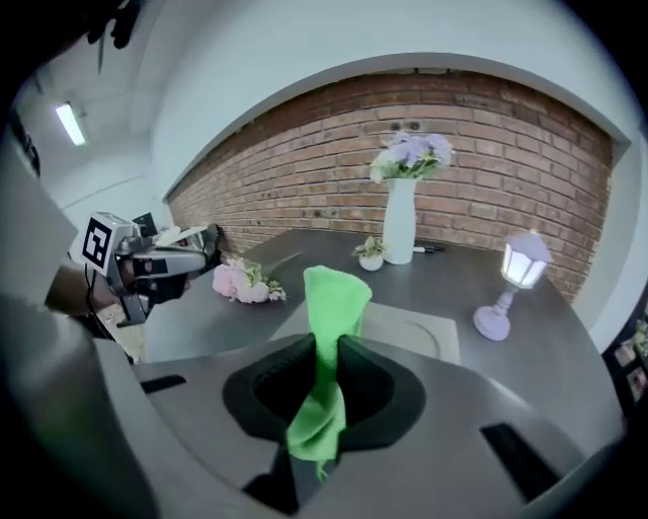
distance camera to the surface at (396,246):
41.2 cm.
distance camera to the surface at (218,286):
33.9 cm.
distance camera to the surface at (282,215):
88.5 cm.
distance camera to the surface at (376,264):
39.1 cm.
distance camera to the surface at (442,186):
45.4 cm.
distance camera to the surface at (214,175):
107.0 cm.
